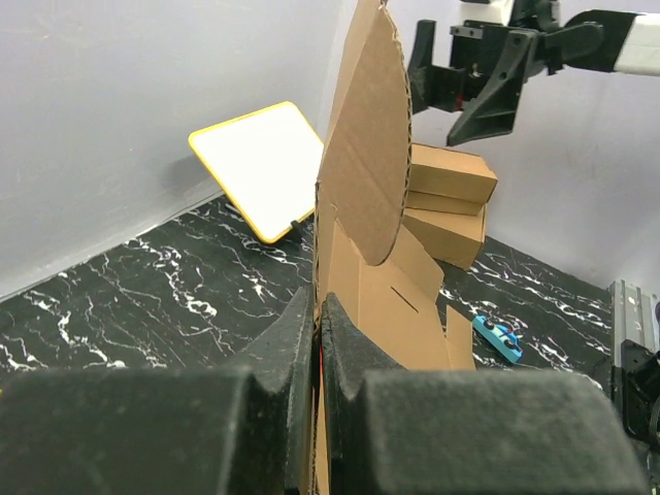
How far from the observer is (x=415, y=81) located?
481mm

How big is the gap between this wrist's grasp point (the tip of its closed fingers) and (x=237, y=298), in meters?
0.44

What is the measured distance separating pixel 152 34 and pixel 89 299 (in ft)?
1.20

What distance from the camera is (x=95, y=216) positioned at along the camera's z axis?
581 mm

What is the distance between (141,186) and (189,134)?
0.12 metres

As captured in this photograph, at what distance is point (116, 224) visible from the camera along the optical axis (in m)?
0.61

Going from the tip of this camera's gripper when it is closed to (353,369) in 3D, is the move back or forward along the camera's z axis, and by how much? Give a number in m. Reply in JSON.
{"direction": "back", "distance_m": 0.070}

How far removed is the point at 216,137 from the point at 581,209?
0.69 m

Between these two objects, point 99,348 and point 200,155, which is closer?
point 99,348

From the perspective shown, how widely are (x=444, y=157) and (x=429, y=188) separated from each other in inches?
2.88

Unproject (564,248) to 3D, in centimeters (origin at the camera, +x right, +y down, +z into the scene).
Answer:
(49.8, -0.5, 82.4)

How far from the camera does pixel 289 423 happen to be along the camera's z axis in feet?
0.18

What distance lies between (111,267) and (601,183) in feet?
2.77

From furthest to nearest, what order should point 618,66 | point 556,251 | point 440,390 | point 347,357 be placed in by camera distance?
point 556,251 → point 618,66 → point 347,357 → point 440,390

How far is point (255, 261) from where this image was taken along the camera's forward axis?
63.9 cm

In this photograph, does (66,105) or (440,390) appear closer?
(440,390)

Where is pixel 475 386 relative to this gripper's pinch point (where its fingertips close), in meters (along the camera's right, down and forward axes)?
(0.014, -0.008, -0.116)

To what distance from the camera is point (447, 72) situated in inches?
18.58

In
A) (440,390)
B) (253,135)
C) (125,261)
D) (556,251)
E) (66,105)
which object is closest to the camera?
(440,390)

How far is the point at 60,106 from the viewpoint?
1.576ft

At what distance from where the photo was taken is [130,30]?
0.51 meters

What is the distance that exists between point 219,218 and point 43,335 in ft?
1.06

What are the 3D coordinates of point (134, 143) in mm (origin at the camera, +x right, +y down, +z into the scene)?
(-276, -156, 590)

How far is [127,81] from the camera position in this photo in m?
0.54

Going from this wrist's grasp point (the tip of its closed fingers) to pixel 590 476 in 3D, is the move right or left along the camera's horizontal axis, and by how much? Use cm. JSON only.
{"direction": "right", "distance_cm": 2.1}

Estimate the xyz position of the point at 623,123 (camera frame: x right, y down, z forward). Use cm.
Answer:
(51.4, -21.7, 68.2)

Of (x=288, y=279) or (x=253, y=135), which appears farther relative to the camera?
(x=253, y=135)
